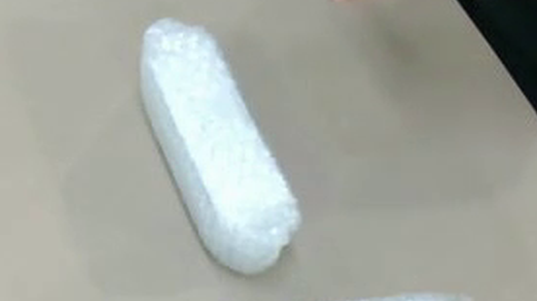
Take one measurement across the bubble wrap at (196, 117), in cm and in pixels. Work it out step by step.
Real span ≈ 17.8 cm
Edges: (152, 28), (270, 264)
Apparent span = √((270 − 152)² + (264 − 28)²) = 264 px
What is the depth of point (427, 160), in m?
0.543
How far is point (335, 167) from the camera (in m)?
0.531
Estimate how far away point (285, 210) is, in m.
0.438
